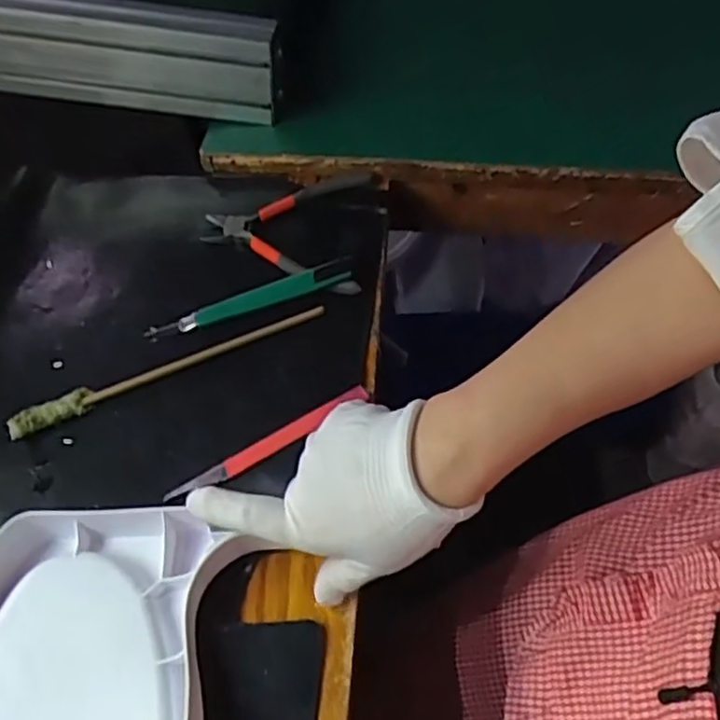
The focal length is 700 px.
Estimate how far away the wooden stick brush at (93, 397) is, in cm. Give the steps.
Edge pixels: (7, 431), (322, 307)
Real size across the line of sight ≈ 24.8 cm
Size in pixels = √((322 - 7)² + (431 - 307)²) = 339 px
Distance from the camera = focal length × real size / size in pixels = 700 × 24.8 / 339 = 51.2 cm
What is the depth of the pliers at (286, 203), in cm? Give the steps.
Edge pixels: (201, 239), (374, 178)
Real size across the line of sight ≈ 15.4 cm
Size in pixels = √((374 - 201)² + (239 - 178)²) = 183 px
Distance from the camera = focal length × real size / size in pixels = 700 × 15.4 / 183 = 58.9 cm
